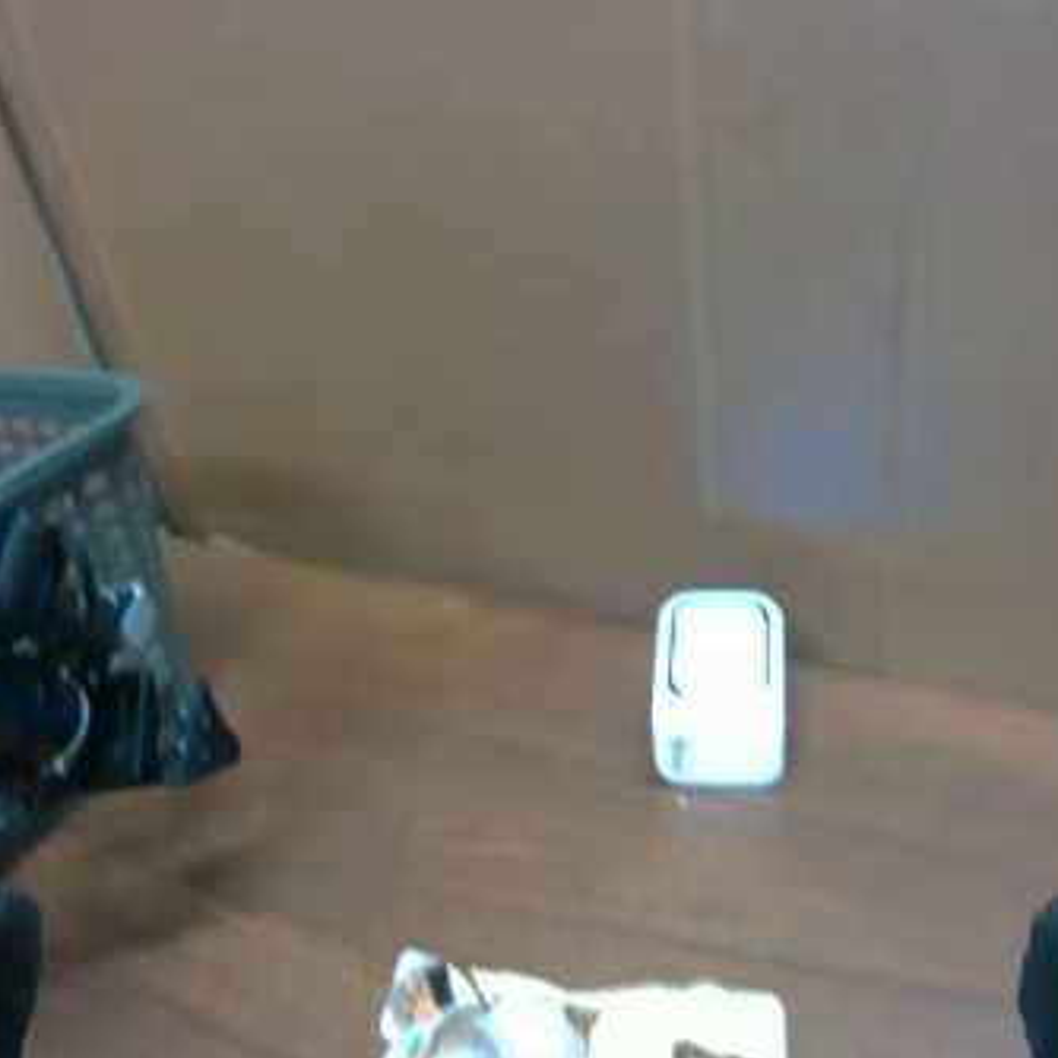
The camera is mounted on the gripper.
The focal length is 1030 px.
Mirror this picture across its vertical midline: is the scanner at 720,688 now right or left of centre? left
If this photo were flipped vertically, which side would the scanner at 720,688 be on, left or right? right
